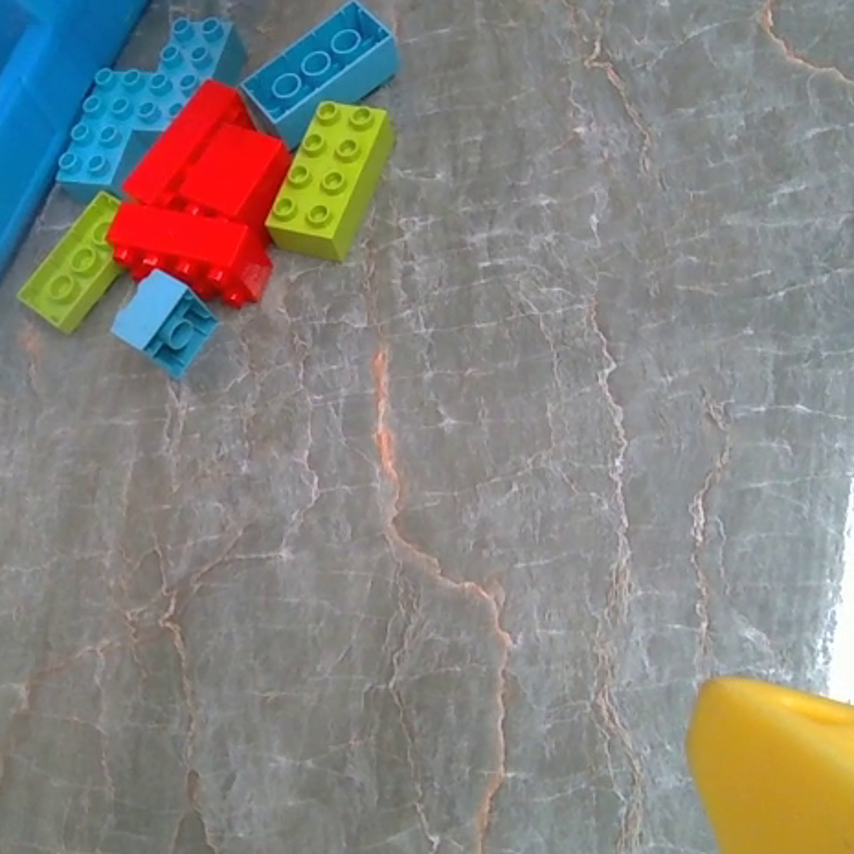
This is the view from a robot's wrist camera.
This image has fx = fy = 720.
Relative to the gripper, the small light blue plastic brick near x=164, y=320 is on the left.
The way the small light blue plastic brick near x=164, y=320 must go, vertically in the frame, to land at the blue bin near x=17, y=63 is up.
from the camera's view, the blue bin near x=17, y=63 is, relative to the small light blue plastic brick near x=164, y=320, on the left.
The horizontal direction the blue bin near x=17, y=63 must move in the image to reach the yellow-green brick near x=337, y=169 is right.
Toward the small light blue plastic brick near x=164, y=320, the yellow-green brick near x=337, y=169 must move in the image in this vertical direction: down.
